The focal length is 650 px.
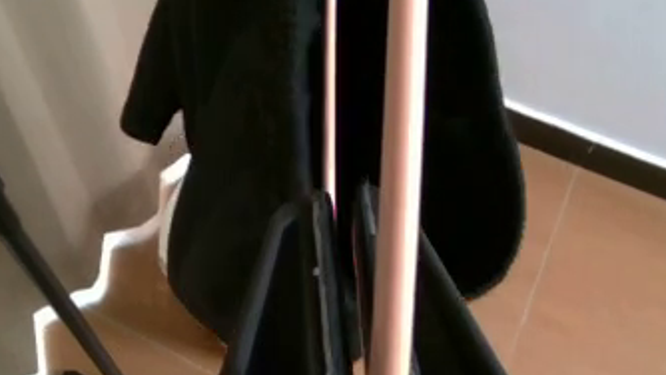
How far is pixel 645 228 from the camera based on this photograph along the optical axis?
148.5cm

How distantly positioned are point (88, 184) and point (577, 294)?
3.263ft

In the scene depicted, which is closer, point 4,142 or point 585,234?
point 4,142

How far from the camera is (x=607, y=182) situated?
1.574m

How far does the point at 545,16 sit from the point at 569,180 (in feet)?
1.335

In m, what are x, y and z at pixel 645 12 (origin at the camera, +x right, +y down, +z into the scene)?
(0.583, -0.324, 1.285)

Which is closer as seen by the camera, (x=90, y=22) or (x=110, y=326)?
(x=90, y=22)

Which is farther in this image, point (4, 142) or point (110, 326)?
point (110, 326)

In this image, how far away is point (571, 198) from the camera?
154.1 cm

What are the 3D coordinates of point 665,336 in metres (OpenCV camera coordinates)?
(0.659, 0.298, 1.310)

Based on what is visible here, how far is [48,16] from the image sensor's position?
855mm

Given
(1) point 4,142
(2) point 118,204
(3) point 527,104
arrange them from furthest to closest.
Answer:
(3) point 527,104, (2) point 118,204, (1) point 4,142

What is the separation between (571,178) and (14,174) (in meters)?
1.215

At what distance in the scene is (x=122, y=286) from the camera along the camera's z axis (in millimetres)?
1332

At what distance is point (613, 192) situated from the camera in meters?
1.551

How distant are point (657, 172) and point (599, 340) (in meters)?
0.449

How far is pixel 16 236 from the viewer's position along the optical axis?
51.5 centimetres

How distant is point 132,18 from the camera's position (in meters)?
1.042

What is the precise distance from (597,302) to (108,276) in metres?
1.014

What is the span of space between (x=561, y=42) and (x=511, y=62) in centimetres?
11.6

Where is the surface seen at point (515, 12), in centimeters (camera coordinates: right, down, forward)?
(37.4, -35.6, 139.9)

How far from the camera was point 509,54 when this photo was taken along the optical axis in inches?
58.08

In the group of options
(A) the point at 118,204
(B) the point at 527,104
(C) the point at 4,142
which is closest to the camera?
(C) the point at 4,142
